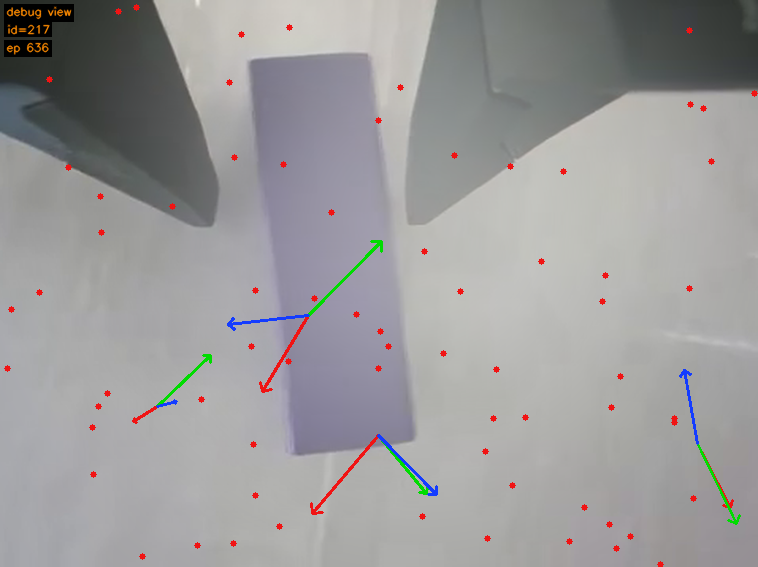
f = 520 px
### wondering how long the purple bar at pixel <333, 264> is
Maybe 0.072 m.

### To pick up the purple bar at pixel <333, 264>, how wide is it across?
About 0.022 m, judging by the image.

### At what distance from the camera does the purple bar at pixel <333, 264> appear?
About 0.093 m.

